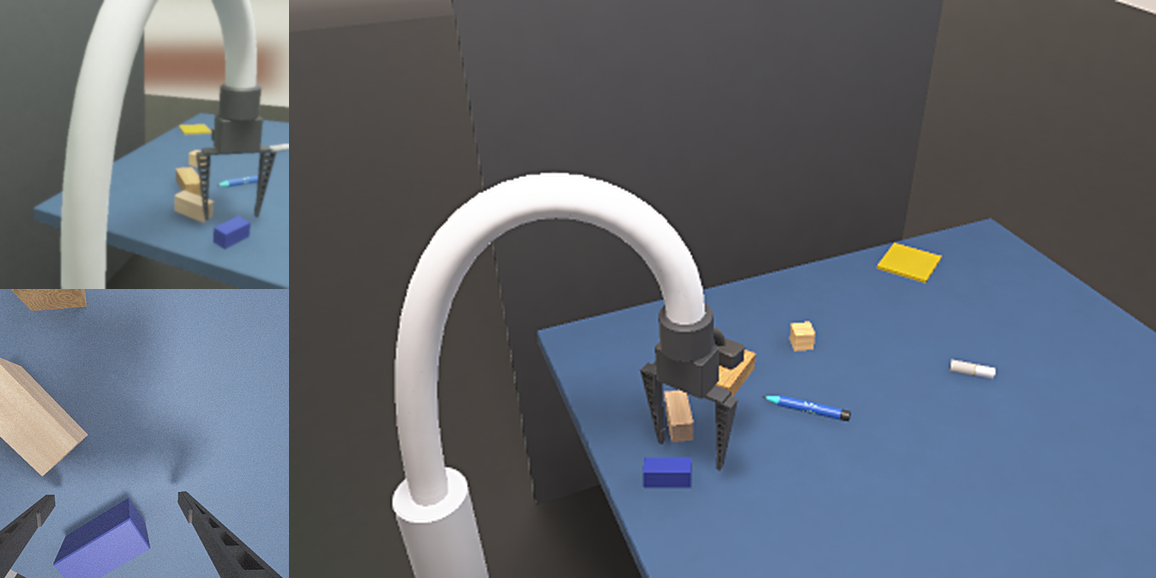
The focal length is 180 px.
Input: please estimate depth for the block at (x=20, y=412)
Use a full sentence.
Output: Relative to the camera, the block at (x=20, y=412) sits at a depth of 10.0 centimetres.
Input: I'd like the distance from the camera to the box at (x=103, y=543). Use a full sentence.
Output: The distance between the lens and the box at (x=103, y=543) is 12.1 centimetres.
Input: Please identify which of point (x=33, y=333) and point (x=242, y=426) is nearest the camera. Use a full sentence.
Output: Comparing point (x=33, y=333) and point (x=242, y=426), the smaller distance from the camera belongs to point (x=33, y=333).
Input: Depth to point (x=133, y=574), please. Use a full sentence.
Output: The range from the camera to point (x=133, y=574) is 15.9 centimetres.
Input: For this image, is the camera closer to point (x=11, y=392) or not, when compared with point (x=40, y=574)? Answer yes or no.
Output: yes
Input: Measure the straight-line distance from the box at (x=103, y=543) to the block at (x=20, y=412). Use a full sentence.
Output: The straight-line distance between the box at (x=103, y=543) and the block at (x=20, y=412) is 9.8 centimetres.
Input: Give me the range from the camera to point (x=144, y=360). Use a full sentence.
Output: In camera coordinates, point (x=144, y=360) has a depth of 13.6 centimetres.
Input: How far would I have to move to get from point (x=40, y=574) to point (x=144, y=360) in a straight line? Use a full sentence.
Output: The estimated distance from point (x=144, y=360) to point (x=40, y=574) is 19.5 centimetres.
